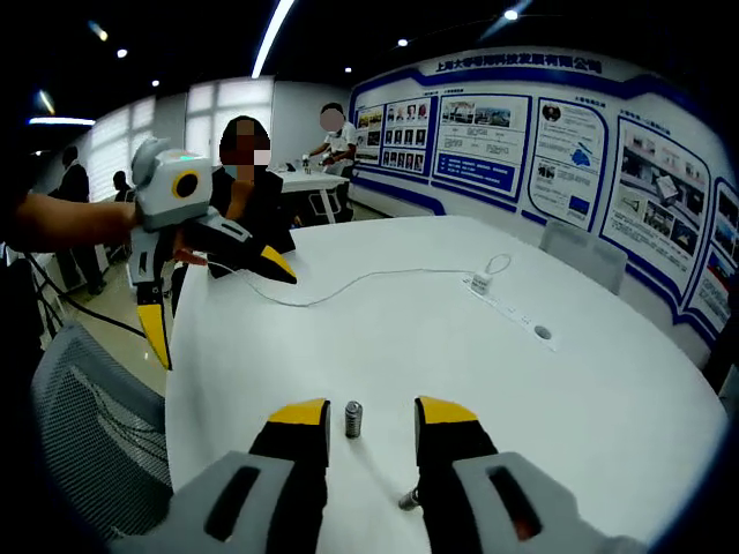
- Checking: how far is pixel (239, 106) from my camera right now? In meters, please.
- Approximately 2.848 m.
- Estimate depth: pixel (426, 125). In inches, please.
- Approximately 97.6 in.
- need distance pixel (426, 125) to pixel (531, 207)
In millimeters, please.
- Approximately 1659 mm.
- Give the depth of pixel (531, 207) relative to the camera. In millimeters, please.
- Approximately 1742 mm.
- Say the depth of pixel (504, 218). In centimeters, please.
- Approximately 203.9 cm.
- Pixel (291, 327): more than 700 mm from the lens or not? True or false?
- False.
